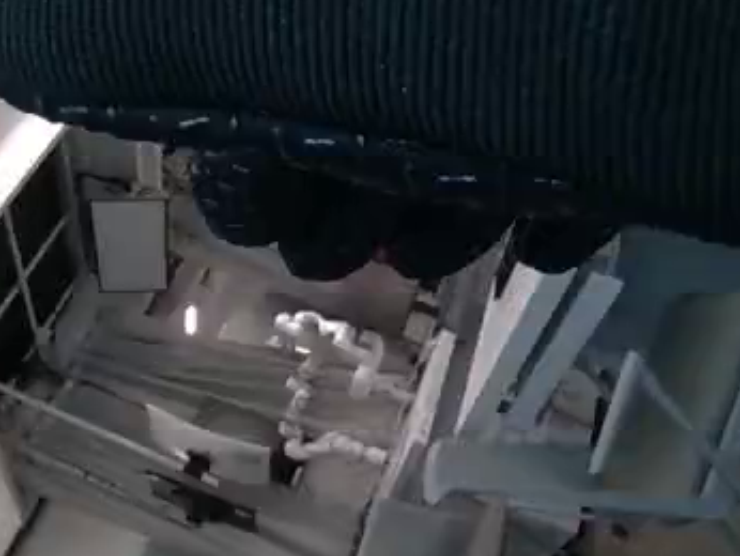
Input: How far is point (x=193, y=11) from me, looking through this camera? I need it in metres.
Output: The camera is 0.100 metres from point (x=193, y=11).
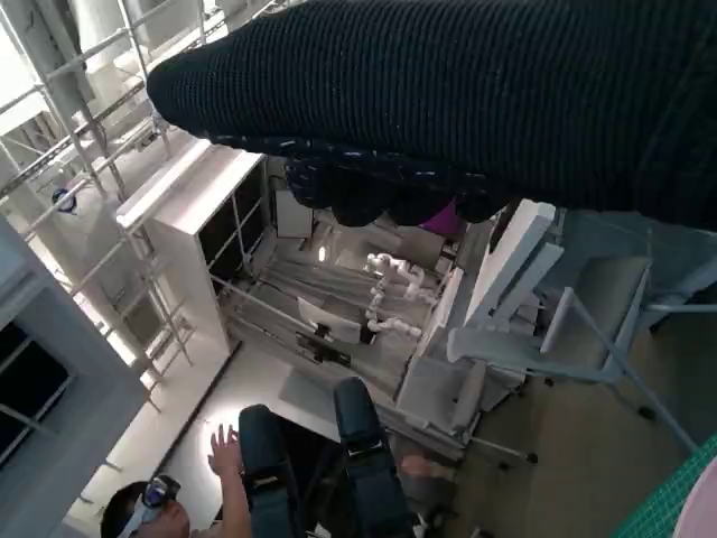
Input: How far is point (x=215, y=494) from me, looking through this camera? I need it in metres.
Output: The camera is 3.839 metres from point (x=215, y=494).
